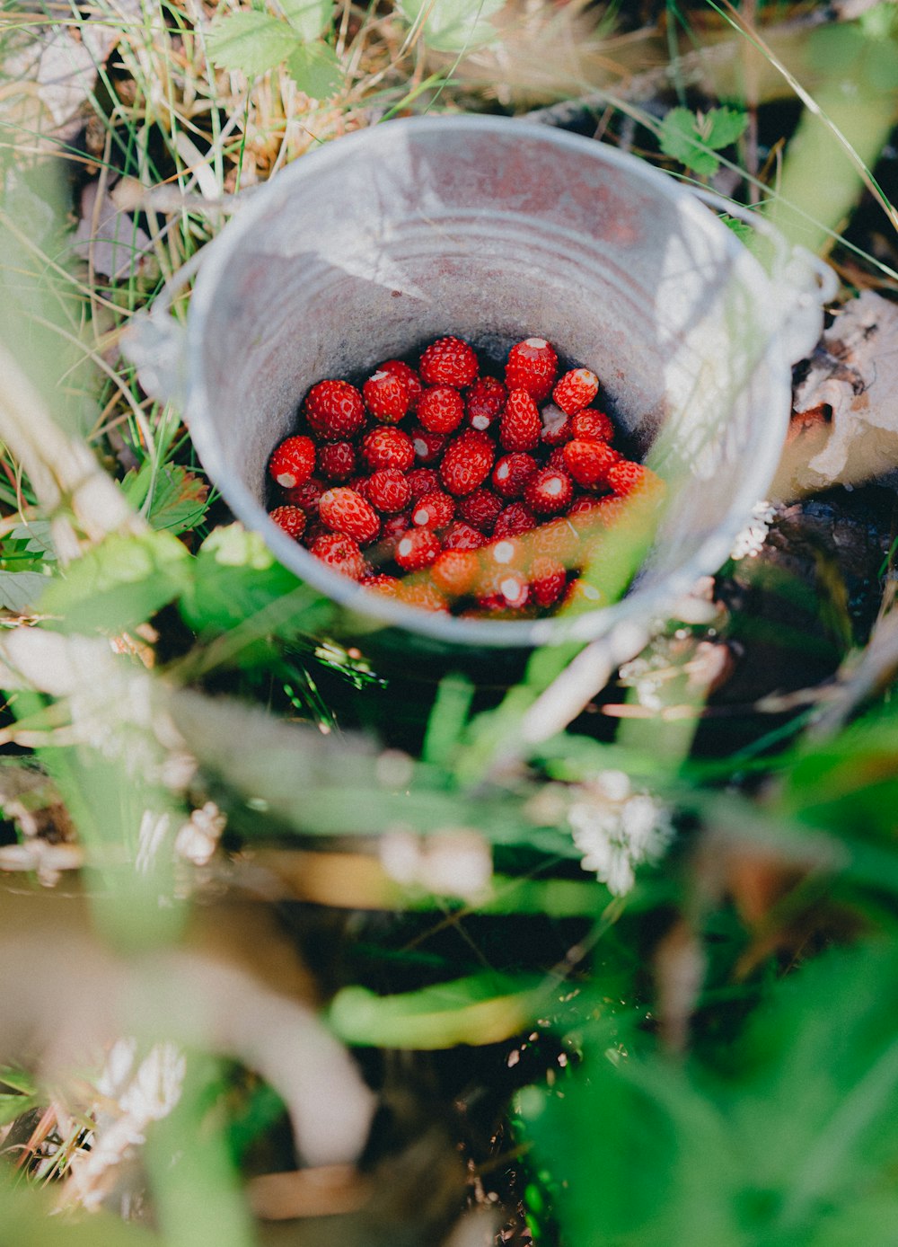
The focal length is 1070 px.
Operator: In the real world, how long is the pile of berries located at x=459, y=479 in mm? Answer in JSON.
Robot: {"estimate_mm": 95}
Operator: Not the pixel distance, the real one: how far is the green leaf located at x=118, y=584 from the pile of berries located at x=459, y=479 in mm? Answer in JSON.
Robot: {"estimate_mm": 85}
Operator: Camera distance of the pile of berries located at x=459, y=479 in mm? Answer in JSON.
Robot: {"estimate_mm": 262}
